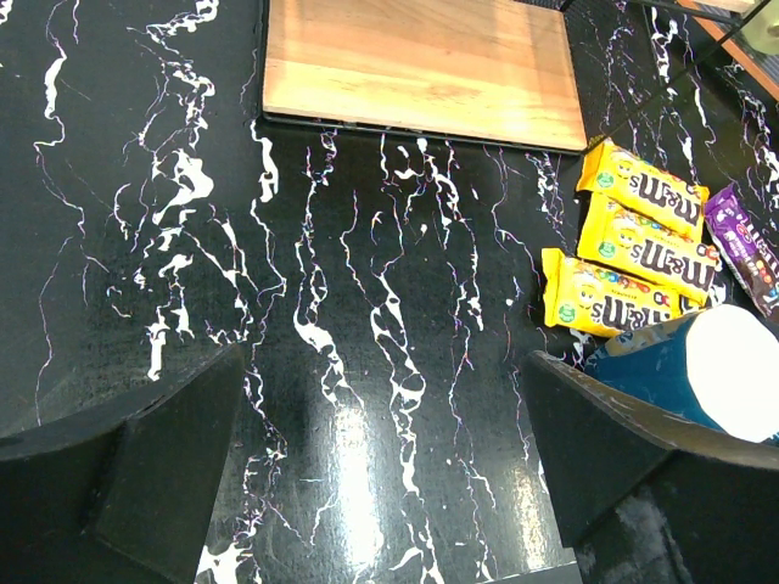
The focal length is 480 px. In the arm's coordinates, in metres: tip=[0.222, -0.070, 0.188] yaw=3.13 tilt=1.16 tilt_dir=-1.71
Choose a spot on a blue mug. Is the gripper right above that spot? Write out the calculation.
Blue mug: at (718, 365)
Where the gripper would land: (308, 396)
Error right in the picture ≈ 0.229 m
Error up in the picture ≈ 0.019 m
Picture right, in the arm's axes = (cos(yaw), sin(yaw)) = (cos(3.13), sin(3.13)) = (-1.000, 0.012)
Picture up, in the arm's axes = (-sin(yaw), cos(yaw)) = (-0.012, -1.000)
Move = error right × picture right + error up × picture up = 0.229 × (-1.000, 0.012) + 0.019 × (-0.012, -1.000) = (-0.229, -0.016) m
Goal = tip + move = (0.222, -0.070) + (-0.229, -0.016) = (-0.007, -0.086) m
Length of the move = √((-0.229)² + (-0.016)²) = 0.230 m
Lined up (within 0.02 m)? 0.230 ≥ 0.02, so no
